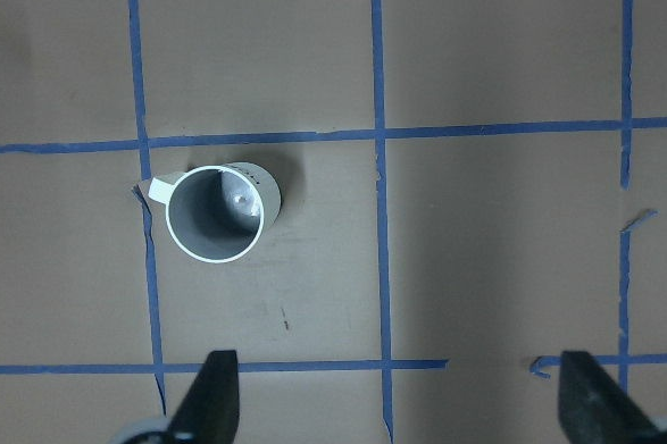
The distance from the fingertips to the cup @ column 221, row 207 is 40.8 centimeters.
